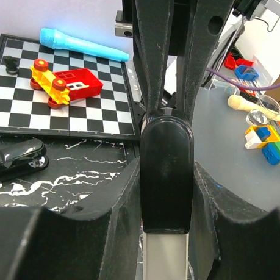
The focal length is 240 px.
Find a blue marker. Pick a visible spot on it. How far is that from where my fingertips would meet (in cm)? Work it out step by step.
Where the fingertips would meet: at (166, 164), depth ≈ 14.9 cm
Blue marker: at (83, 45), depth ≈ 64.7 cm
Forward = object depth - fingertip depth = 64.7 - 14.9 = 49.8 cm
Right of the fingertips ≈ -23.4 cm
Down from the fingertips ≈ -26.3 cm
Distance = sqrt(forward^2 + right^2 + down^2) = sqrt(49.8^2 + (-23.4)^2 + (-26.3)^2) = 61.0 cm
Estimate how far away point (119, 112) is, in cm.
58.5
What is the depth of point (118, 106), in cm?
59.6
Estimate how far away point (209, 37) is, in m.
0.129
